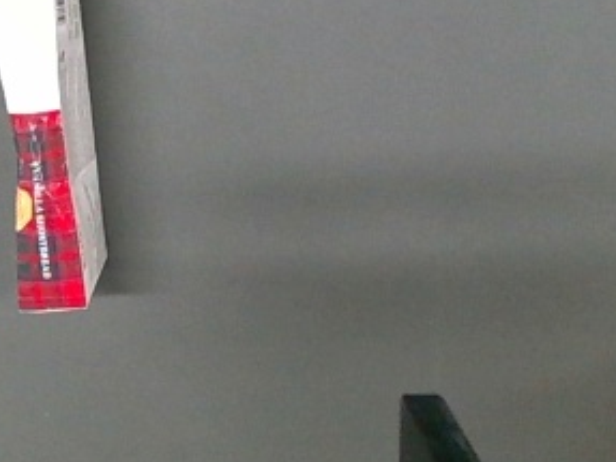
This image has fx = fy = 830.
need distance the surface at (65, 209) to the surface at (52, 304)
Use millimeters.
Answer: About 61 mm, straight-line.
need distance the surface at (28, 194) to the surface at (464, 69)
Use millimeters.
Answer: About 280 mm, straight-line.
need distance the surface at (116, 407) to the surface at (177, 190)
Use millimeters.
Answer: About 161 mm, straight-line.
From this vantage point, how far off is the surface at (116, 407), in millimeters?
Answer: 580 mm.
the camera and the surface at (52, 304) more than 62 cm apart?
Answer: No.
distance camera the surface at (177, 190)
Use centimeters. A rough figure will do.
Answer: Close to 54 cm.
